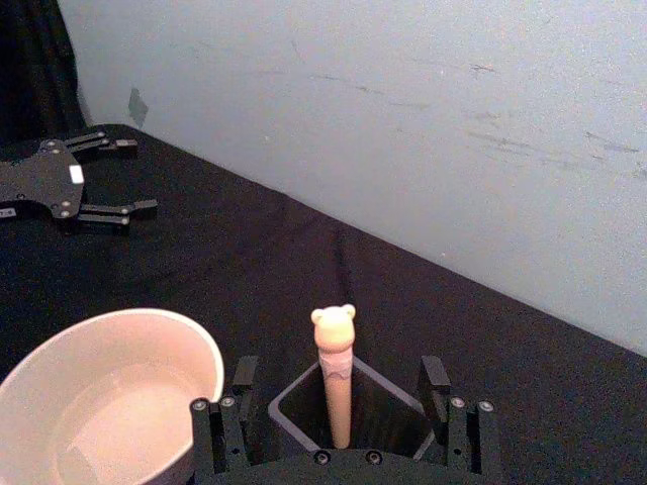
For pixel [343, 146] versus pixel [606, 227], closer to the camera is pixel [606, 227].
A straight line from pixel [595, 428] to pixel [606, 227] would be 17 cm long.
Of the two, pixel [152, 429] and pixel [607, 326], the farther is pixel [607, 326].
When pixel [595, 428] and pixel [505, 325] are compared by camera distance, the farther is pixel [505, 325].
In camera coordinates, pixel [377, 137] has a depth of 46 cm.
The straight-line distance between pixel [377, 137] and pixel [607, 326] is 31 cm.
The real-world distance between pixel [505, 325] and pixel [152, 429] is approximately 33 cm.
